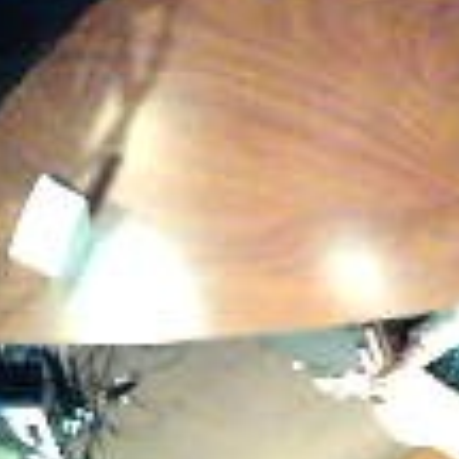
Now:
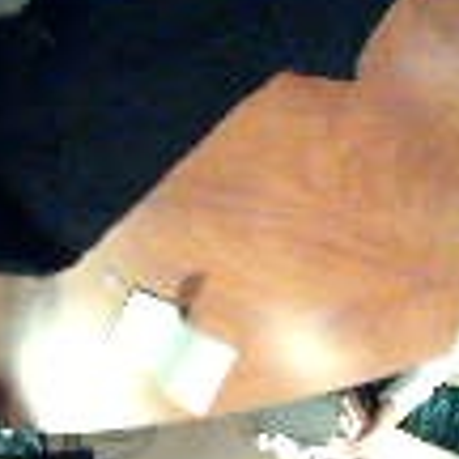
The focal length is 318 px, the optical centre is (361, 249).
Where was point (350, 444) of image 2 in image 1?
[371, 380]
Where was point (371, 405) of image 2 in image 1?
[399, 342]
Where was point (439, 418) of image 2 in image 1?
out of view
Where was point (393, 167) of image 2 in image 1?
[380, 6]
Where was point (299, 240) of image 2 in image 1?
[192, 100]
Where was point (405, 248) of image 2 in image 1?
[412, 142]
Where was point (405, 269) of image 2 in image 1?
[413, 175]
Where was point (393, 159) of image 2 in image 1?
out of view
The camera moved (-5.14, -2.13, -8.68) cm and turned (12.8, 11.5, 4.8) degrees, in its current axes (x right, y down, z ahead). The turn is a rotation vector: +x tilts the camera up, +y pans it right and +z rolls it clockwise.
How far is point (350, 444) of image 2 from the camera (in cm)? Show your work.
Match in image 1: (371, 380)
Lens distortion: too large to triangulate
Depth ~ 67.0 cm
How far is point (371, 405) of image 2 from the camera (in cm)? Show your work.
Match in image 1: (399, 342)
Lens distortion: too large to triangulate
Depth ~ 72.3 cm
